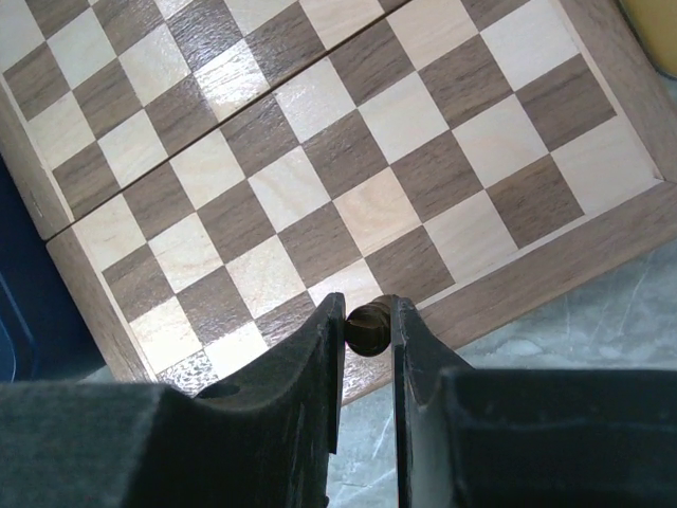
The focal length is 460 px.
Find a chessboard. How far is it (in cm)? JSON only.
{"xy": [469, 161], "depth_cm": 19.8}
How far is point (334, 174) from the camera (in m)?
0.209
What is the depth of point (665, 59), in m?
0.198
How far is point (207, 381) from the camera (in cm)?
22.4
